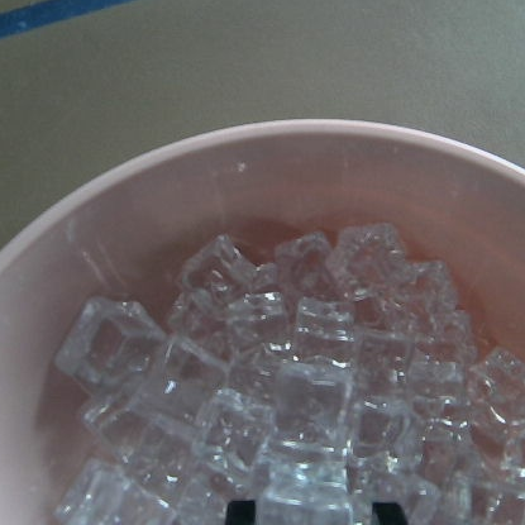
**Question:** How wide must the gripper open to fit around the ice at (x=113, y=342) in centimeters? Number only.
**Answer:** 2.7

**Question:** How far does the camera sit from the ice at (x=113, y=342) in centimeters? Number only.
**Answer:** 18.7

